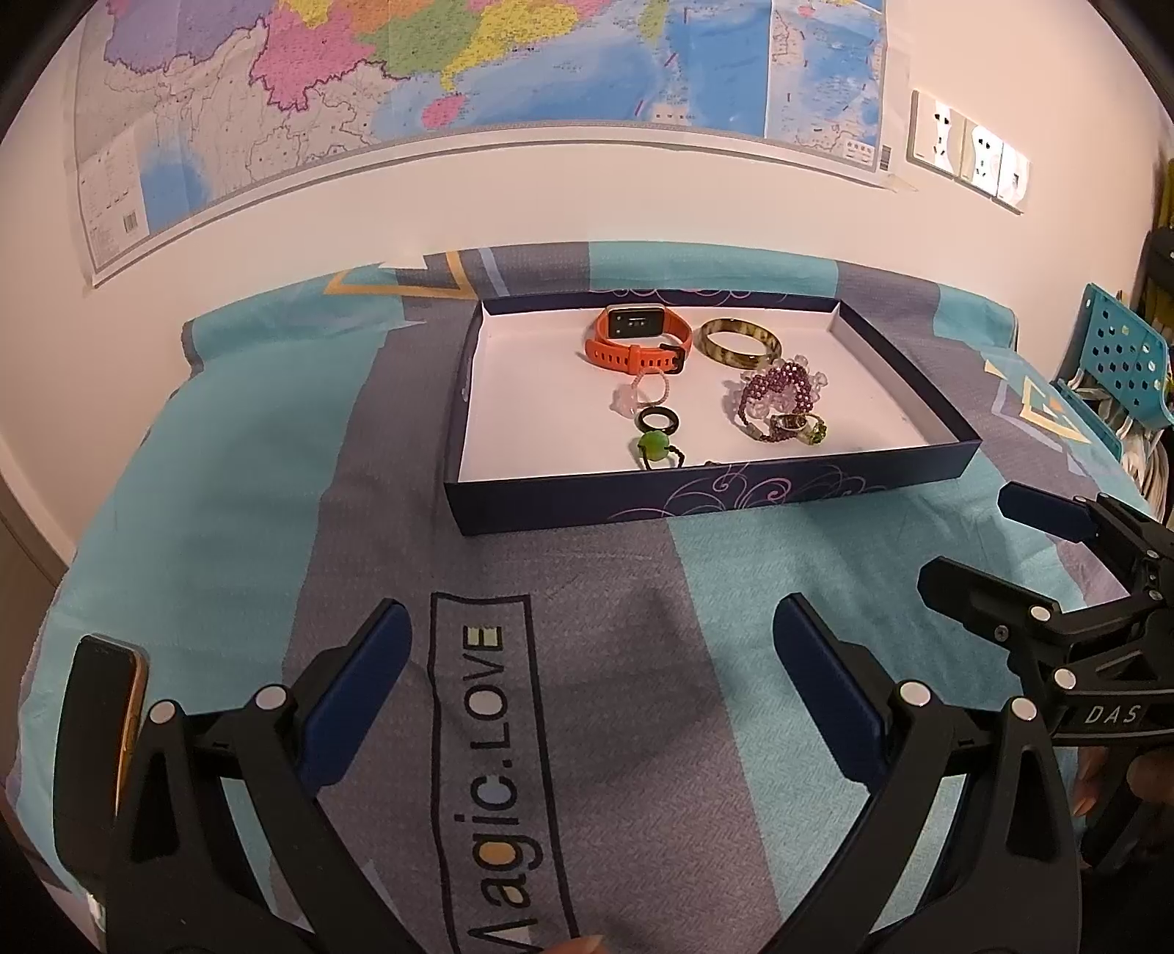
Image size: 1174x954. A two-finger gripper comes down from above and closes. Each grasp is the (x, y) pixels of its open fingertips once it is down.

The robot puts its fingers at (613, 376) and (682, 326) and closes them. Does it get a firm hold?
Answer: Yes

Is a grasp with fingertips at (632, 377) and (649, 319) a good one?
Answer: No

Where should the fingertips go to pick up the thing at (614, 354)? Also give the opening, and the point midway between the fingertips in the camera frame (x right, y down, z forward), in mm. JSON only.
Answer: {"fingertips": [[579, 340], [705, 352]], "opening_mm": 86, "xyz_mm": [35, -86, 294]}

